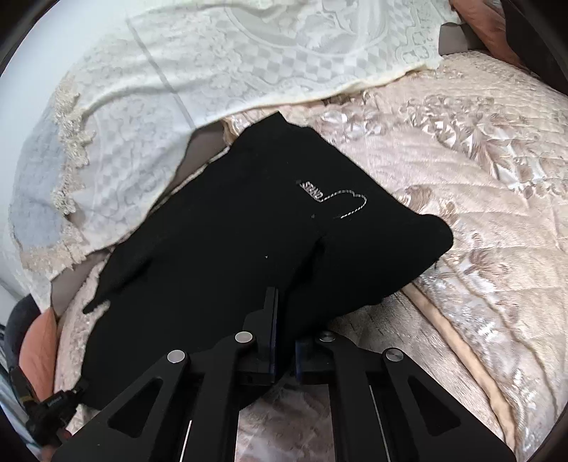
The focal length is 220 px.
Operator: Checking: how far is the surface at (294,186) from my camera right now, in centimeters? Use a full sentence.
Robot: From the lens, the surface at (294,186) is about 18.3 cm away.
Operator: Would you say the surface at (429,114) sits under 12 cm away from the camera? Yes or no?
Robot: No.
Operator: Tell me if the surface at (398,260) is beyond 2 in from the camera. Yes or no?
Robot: Yes.
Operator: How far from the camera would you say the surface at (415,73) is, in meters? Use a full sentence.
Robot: The surface at (415,73) lies at roughly 0.279 m from the camera.
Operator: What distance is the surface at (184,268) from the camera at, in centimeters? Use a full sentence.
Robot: The surface at (184,268) is at a depth of 20.0 cm.
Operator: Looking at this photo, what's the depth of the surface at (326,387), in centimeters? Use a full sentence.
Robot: The depth of the surface at (326,387) is 9.5 cm.
